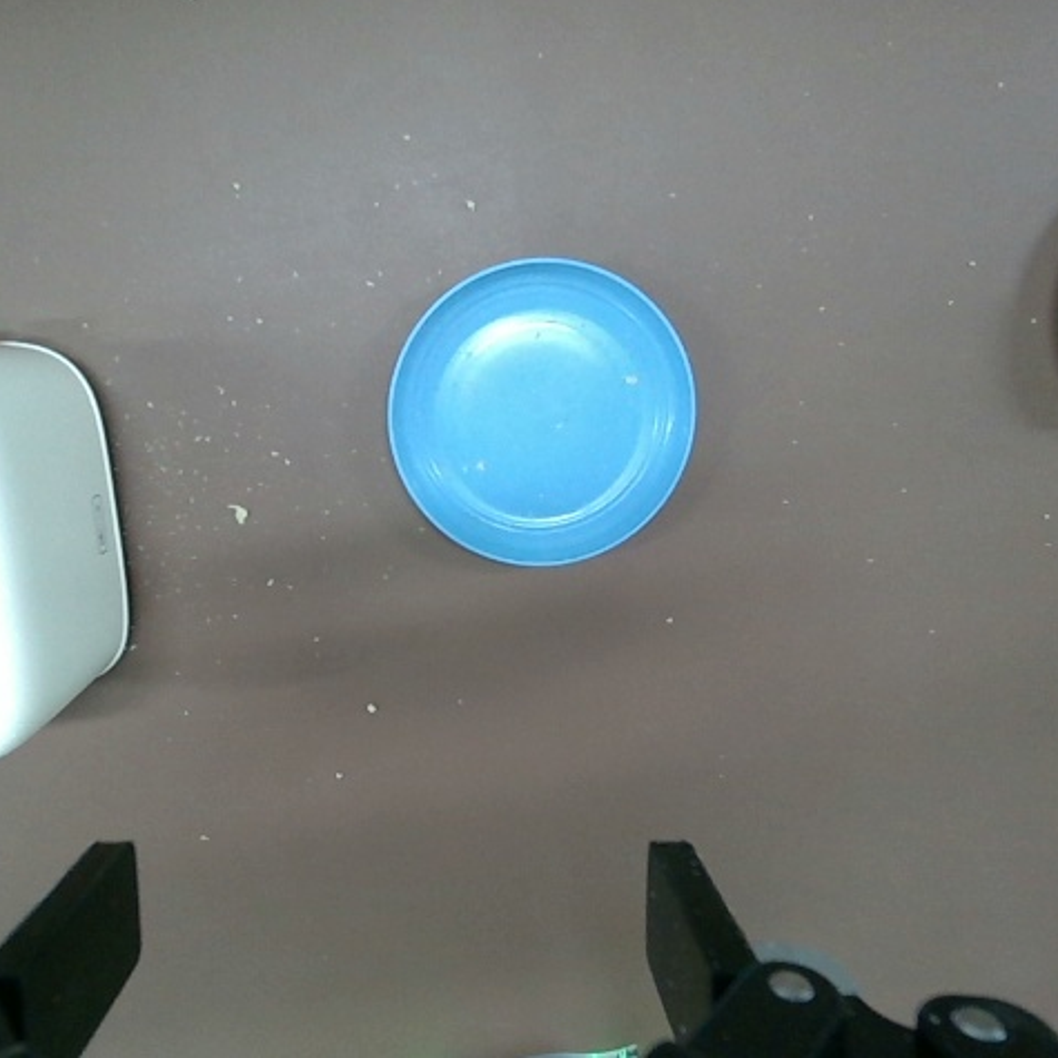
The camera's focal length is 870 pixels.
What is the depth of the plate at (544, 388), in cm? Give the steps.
Real span ≈ 19.8 cm
Opposite edges: (388, 412), (696, 412)
Span in pixels = 696 - 388 = 308 px
Depth = focal length × real span / span in pixels = 870 × 19.8 / 308 = 55.9 cm
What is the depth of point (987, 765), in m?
0.643
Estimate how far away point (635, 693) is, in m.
0.625
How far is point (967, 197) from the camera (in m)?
0.553
